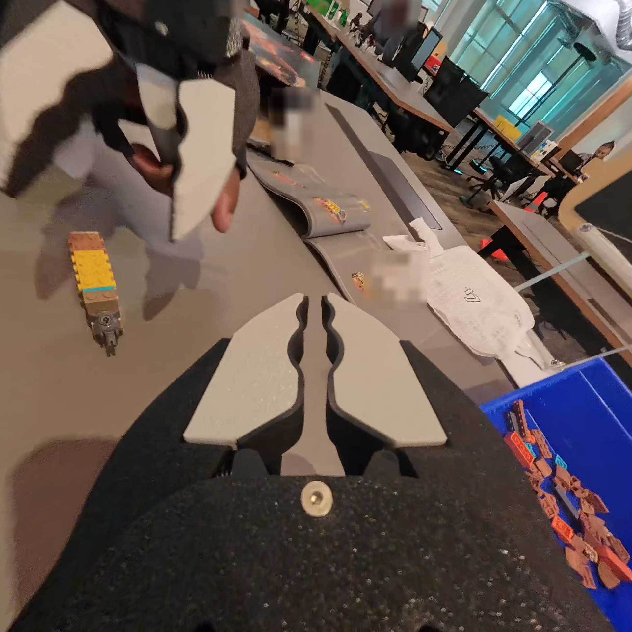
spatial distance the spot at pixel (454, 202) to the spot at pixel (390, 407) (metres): 4.223
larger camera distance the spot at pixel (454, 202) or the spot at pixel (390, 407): spot at pixel (454, 202)
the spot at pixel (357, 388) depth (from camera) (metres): 0.077
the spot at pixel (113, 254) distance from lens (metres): 0.224
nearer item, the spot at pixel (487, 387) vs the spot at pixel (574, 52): spot at pixel (487, 387)
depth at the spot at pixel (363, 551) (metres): 0.043
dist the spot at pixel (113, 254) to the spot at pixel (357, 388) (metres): 0.247
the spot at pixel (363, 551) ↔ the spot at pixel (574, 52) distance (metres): 8.266
